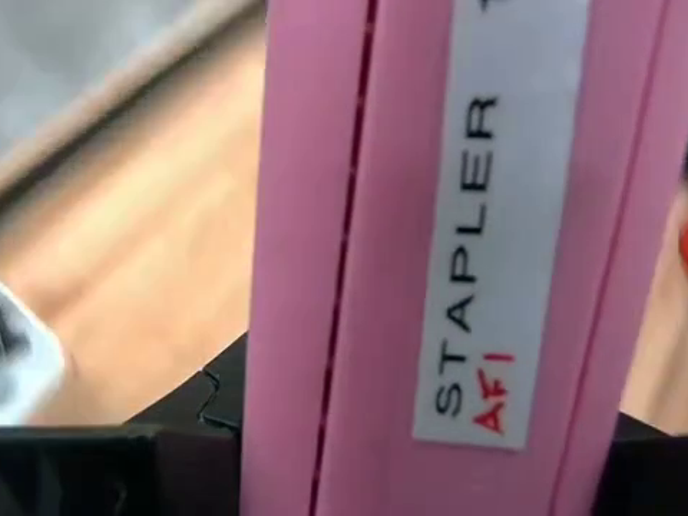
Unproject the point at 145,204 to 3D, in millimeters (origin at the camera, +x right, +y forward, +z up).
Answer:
(-195, 443, 53)

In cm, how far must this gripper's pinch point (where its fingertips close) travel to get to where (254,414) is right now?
5.3

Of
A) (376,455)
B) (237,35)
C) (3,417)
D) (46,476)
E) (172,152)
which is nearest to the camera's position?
(46,476)

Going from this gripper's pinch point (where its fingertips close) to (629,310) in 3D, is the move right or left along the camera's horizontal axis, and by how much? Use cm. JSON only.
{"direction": "right", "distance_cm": 2.9}

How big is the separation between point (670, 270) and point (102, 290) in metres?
0.713

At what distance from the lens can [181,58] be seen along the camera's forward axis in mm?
507

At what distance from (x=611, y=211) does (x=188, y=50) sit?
55.4 centimetres

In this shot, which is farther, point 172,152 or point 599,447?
point 172,152

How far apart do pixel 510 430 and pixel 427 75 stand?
40 mm

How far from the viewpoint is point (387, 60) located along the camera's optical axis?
1.96 inches

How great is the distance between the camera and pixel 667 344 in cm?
61.1

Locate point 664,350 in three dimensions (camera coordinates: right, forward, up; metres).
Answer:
(0.404, 0.607, -0.117)

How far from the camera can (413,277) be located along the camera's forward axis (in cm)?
5.3

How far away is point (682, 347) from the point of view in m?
0.620

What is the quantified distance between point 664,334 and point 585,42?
2.288 feet

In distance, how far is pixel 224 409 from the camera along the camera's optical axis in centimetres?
6.3

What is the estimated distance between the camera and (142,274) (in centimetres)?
42.1

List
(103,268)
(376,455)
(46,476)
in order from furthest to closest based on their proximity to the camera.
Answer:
(103,268) > (376,455) > (46,476)

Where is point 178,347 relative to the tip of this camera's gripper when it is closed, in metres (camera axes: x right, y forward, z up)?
(-0.154, 0.302, -0.061)

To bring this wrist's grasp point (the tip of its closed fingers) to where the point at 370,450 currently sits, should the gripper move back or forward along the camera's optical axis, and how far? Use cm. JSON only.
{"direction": "back", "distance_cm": 5.4}

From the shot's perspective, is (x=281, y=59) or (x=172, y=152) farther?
(x=172, y=152)

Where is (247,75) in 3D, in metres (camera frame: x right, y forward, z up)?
(-0.112, 0.530, 0.211)

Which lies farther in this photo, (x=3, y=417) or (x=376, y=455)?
(x=3, y=417)

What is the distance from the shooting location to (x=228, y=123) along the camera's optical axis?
50.2 cm

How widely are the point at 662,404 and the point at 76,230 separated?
26.87 inches

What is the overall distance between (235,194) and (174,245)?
0.084 metres

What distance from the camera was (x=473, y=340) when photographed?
53 millimetres
